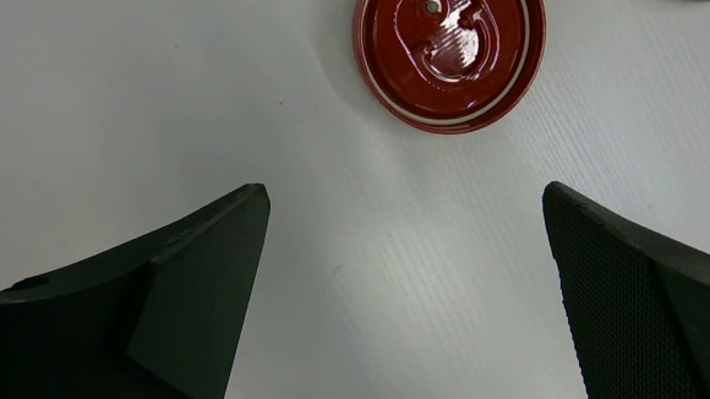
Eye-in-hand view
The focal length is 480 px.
**how far from the red lid at (449, 16) are the gripper tips right now**
0.161 m in a straight line.

